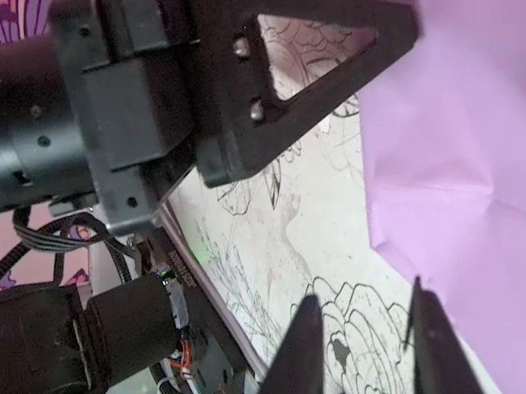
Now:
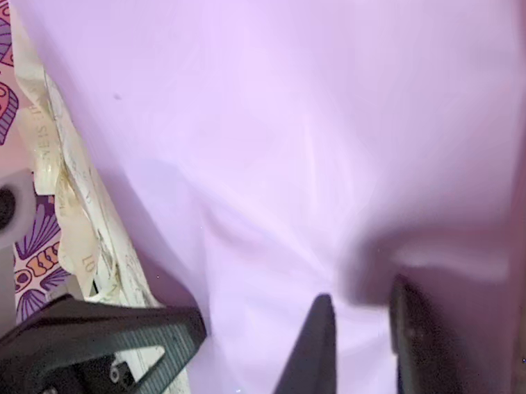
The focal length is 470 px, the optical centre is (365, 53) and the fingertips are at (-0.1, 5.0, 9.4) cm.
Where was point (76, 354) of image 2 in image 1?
[278, 8]
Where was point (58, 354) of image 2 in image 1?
[260, 1]
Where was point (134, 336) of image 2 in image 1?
[335, 18]
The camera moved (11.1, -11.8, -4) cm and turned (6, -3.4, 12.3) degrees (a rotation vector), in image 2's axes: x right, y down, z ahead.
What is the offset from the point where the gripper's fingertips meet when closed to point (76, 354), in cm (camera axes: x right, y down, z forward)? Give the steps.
Same point in image 1: (278, 8)
Lens distortion: small
With the camera's turn undone = (278, 8) rotated by (-6, 3.4, -12.3) degrees = (304, 74)
Shift in y = 74 − 354 = -280 px
Pixels from centre = 74 − 53 = 21 px
Depth = (focal length × move down − pixels from centre × move ahead) ÷ shift = (470 × (-11.8) − 21 × (-4)) ÷ (-280) = (-5546 − (-84)) ÷ (-280) = -5462 ÷ (-280) = 19.5 cm
Right of the camera ≈ -12.0 cm
Down from the camera ≈ 11.7 cm
Offset = (right, down, depth) − fingertips = (-12.0, 11.7, 19.5) − (-0.1, 5.0, 9.4) = (-11.9, 6.7, 10.1) cm
Would closing now pinch that exact spot? no
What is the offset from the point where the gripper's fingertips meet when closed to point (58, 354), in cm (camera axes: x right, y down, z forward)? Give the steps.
Same point in image 1: (260, 1)
Lens distortion: small
With the camera's turn undone = (260, 1) rotated by (-6, 3.4, -12.3) degrees = (286, 71)
Shift in y = 71 − 354 = -283 px
Pixels from centre = 71 − 53 = 18 px
Depth = (focal length × move down − pixels from centre × move ahead) ÷ shift = (470 × (-11.8) − 18 × (-4)) ÷ (-283) = (-5546 − (-72)) ÷ (-283) = -5474 ÷ (-283) = 19.3 cm
Right of the camera ≈ -12.6 cm
Down from the camera ≈ 11.6 cm
Offset = (right, down, depth) − fingertips = (-12.6, 11.6, 19.3) − (-0.1, 5.0, 9.4) = (-12.5, 6.6, 9.9) cm
Would closing now pinch that exact spot? no
